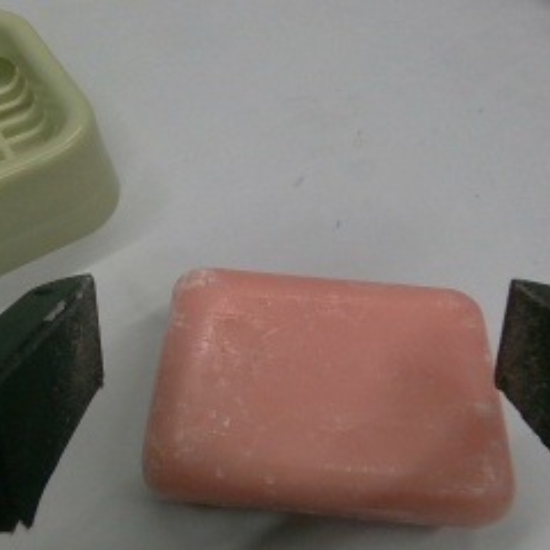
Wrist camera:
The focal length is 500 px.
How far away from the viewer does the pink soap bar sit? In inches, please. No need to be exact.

4

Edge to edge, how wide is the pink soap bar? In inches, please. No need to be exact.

2

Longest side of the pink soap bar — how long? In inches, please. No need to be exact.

3

